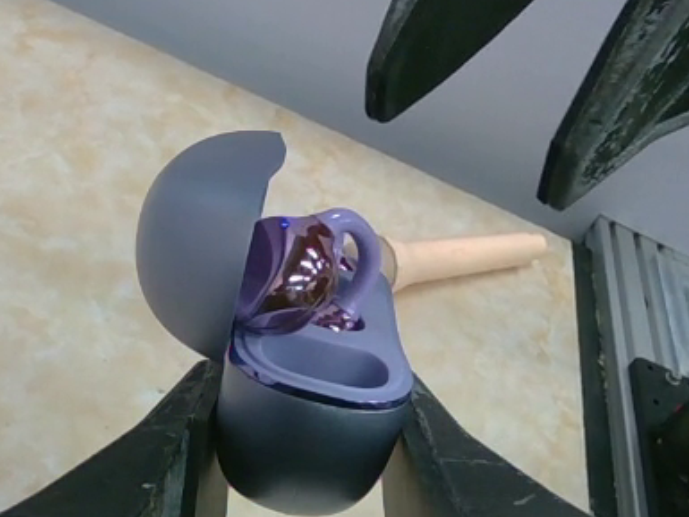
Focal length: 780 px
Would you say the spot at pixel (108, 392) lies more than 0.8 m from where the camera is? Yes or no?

no

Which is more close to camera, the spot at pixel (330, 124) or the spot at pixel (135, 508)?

spot at pixel (135, 508)

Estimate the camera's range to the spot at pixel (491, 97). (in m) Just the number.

0.795

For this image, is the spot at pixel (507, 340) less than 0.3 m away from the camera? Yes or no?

no

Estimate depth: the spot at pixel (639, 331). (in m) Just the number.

0.724

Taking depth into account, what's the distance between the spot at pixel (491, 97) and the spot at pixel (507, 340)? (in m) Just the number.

0.278

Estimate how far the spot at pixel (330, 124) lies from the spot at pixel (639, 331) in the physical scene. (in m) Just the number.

0.376

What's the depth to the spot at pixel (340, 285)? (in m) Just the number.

0.114

